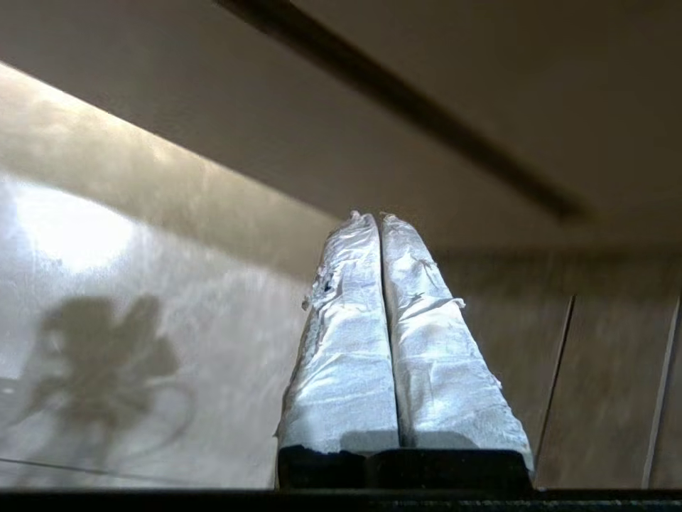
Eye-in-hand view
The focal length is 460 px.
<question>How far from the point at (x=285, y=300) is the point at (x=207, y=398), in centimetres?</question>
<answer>Roughly 19.7 cm</answer>
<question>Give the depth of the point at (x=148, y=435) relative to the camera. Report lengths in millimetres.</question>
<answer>Roughly 662 mm</answer>
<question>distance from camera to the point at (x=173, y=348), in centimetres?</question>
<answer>Roughly 68.0 cm</answer>
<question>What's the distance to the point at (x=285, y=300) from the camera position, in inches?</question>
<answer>Roughly 30.3 in</answer>
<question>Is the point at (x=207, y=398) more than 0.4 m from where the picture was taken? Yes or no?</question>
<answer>Yes</answer>
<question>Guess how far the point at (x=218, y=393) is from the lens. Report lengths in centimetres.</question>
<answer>Roughly 71.3 cm</answer>
